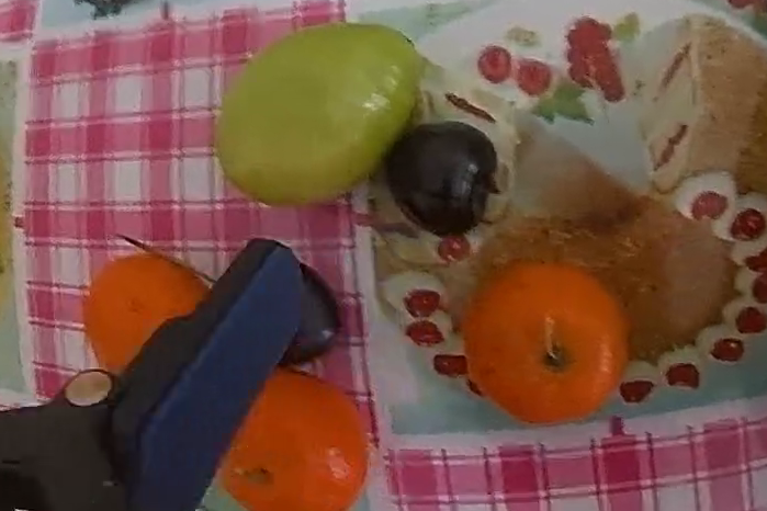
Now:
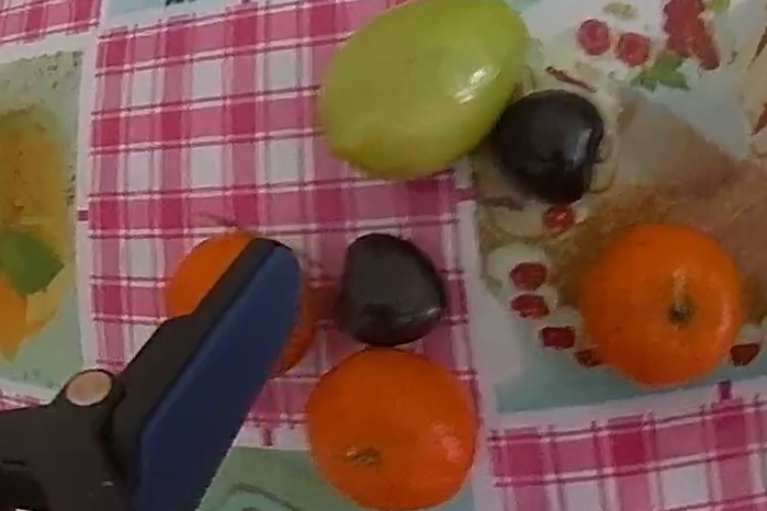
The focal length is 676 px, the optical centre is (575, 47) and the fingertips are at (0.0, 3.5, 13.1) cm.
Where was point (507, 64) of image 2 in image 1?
[396, 94]
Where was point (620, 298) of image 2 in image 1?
[496, 338]
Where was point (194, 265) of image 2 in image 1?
[115, 276]
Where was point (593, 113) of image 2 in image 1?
[485, 146]
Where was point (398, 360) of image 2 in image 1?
[293, 380]
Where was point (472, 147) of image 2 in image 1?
[365, 176]
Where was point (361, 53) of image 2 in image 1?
[256, 80]
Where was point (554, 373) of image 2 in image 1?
[447, 399]
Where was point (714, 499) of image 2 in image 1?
out of view
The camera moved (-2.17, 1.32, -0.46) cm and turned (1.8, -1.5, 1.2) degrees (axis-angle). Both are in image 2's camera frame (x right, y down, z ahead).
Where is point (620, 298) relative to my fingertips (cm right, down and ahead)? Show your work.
In image 1: (496, 338)
Lens distortion: too large to triangulate
Estimated depth ≈ 13.8 cm
Right of the camera ≈ 1.0 cm
Down from the camera ≈ 5.4 cm
From the fingertips = (right, down, depth) - fingertips = (1.0, 5.4, 13.8) - (0.0, 3.5, 13.1) = (1.0, 1.9, 0.7) cm
If I closed now, would that point be between the fingertips? no
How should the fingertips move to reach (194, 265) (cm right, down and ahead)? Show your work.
In image 1: (115, 276)
Lens distortion: too large to triangulate
Estimated depth ≈ 13.9 cm
Right of the camera ≈ -9.3 cm
Down from the camera ≈ 5.3 cm
From the fingertips = (right, down, depth) - fingertips = (-9.3, 5.3, 13.9) - (0.0, 3.5, 13.1) = (-9.3, 1.8, 0.8) cm
If I closed now, would that point be between the fingertips? no
